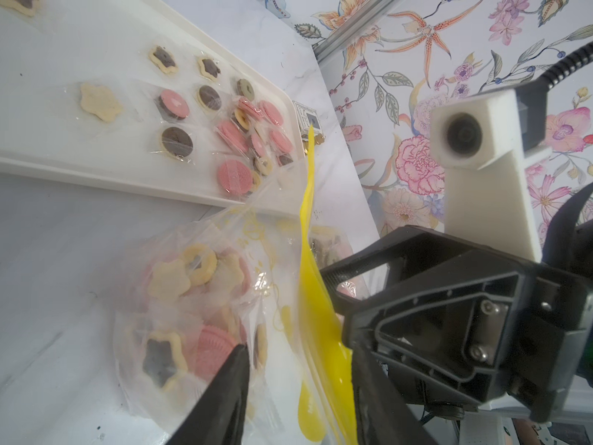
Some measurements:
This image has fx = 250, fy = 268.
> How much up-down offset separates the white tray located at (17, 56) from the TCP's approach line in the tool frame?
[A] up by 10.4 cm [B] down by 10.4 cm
[A] up by 10.4 cm
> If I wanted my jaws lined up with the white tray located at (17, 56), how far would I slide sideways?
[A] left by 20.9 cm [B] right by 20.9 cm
[A] left by 20.9 cm
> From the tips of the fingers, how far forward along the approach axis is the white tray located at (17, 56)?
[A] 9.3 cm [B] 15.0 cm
[B] 15.0 cm
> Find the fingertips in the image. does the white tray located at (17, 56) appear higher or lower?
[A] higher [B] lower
[A] higher
